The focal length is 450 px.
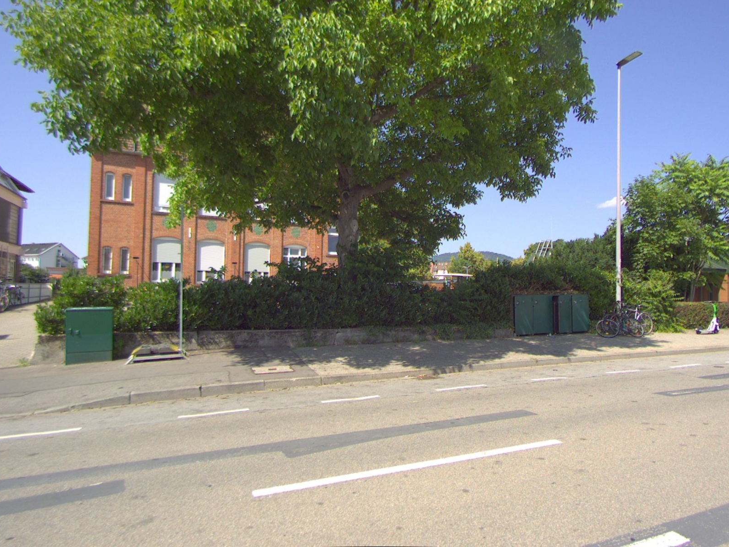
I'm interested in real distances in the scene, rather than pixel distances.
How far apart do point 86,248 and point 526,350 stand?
26227 millimetres

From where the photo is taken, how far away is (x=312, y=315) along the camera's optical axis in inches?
439

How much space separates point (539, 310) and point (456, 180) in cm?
552

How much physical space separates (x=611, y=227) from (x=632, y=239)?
1.25m

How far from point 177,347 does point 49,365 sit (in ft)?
7.47

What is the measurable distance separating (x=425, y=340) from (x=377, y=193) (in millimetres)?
5540

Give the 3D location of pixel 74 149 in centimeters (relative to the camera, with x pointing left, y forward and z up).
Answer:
(553, 885, 227)

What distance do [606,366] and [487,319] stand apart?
14.7ft

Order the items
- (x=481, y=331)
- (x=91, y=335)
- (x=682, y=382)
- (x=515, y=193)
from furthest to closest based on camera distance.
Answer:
(x=515, y=193) > (x=481, y=331) > (x=91, y=335) > (x=682, y=382)

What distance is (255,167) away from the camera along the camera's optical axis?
1165 cm

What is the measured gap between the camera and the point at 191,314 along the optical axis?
1013 cm

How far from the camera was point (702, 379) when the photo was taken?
23.8 feet

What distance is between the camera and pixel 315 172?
12.0m

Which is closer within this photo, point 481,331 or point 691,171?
point 481,331

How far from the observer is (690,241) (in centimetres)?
1773

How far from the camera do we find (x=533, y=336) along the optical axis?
43.0 ft

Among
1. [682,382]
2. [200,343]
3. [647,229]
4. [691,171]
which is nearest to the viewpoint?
[682,382]

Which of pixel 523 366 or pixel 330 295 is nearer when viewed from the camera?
pixel 523 366

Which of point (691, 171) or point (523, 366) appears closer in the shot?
point (523, 366)

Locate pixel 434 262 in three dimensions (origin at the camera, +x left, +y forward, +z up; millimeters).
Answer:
(-1965, 12522, 291)

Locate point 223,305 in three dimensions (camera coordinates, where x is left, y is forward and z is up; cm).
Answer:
(321, 1043, -71)

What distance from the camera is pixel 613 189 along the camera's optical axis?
49.5 feet

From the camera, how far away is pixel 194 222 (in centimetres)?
2943
